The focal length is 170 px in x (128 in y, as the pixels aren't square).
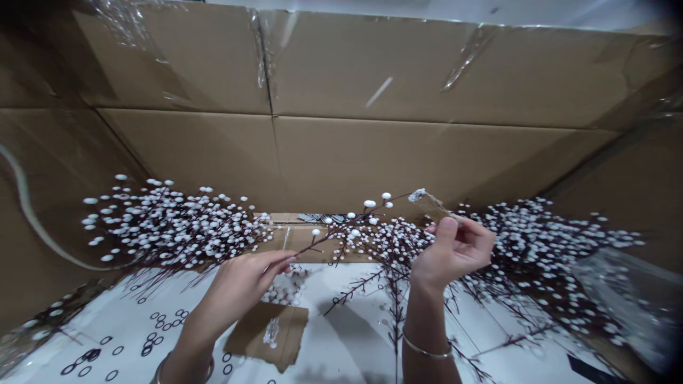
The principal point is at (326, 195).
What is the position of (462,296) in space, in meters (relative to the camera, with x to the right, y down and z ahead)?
(0.327, 0.322, 0.403)

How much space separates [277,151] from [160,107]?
0.805 ft

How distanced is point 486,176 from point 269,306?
0.716 metres

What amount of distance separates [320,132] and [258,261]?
34.3 cm

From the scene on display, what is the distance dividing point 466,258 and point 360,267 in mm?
324

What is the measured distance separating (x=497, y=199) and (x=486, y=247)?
0.519 meters

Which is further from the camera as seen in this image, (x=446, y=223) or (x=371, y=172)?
(x=371, y=172)

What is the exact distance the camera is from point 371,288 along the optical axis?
0.411 m

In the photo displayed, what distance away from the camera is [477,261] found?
194 millimetres

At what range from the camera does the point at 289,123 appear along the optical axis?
13.90 inches

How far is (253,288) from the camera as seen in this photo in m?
0.192

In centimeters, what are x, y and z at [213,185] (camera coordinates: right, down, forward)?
(-31.5, -3.8, 46.8)

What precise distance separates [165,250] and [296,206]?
36.1 centimetres

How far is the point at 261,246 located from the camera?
506 millimetres

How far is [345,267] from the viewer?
0.466m

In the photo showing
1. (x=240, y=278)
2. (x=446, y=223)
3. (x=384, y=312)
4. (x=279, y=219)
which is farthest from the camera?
(x=279, y=219)

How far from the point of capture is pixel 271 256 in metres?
0.216

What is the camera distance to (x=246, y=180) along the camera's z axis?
0.460m

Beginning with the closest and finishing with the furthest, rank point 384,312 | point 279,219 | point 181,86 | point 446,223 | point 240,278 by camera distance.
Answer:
point 240,278 < point 446,223 < point 181,86 < point 384,312 < point 279,219

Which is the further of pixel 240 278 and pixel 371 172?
pixel 371 172

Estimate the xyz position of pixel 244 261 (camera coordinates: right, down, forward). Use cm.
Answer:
(-10.0, 10.6, 20.3)

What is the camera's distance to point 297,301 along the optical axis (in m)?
0.377
